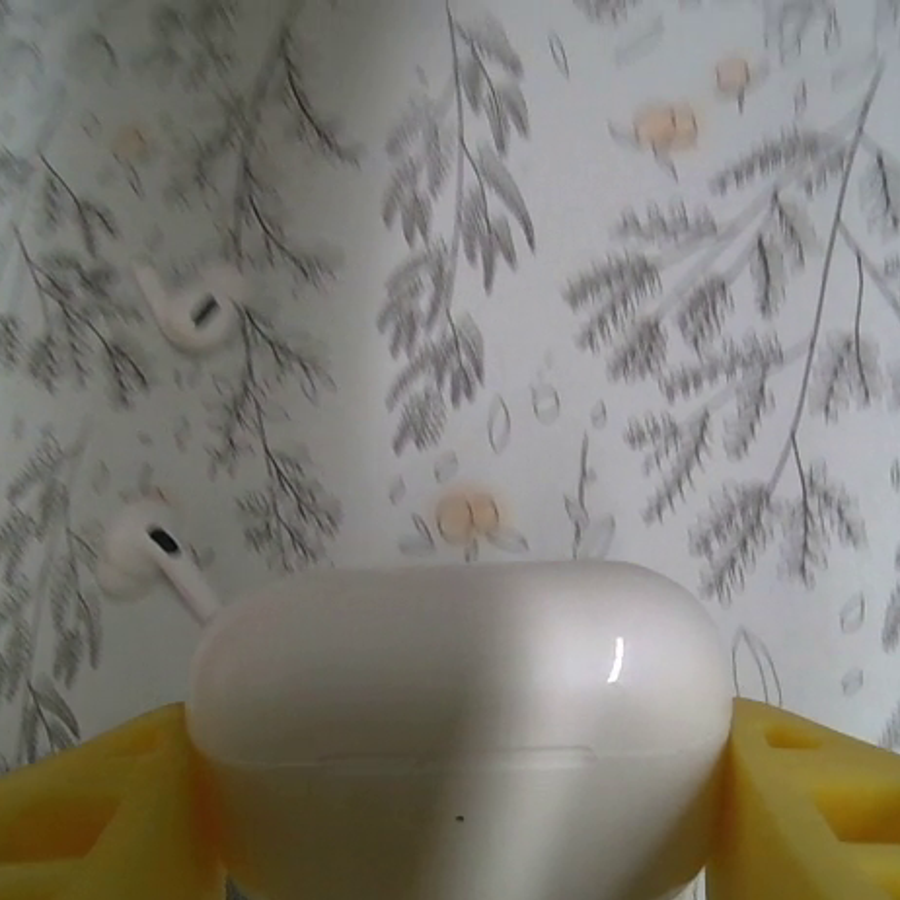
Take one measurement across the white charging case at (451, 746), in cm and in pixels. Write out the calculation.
Actual span ≈ 5.4 cm
Edge pixels: (200, 755), (726, 738)
Span in the image = sqrt((726 - 200)^2 + (755 - 738)^2) = 526 px
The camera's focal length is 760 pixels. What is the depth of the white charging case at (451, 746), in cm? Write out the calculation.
Depth = focal length * actual span / span in the image = 760 * 5.4 / 526 = 7.8 cm
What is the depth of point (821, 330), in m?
0.159
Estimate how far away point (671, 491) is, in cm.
15.9
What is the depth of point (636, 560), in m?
0.158
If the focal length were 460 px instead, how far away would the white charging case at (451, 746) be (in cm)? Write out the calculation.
Depth = focal length * actual span / span in the image = 460 * 5.4 / 526 = 4.7 cm
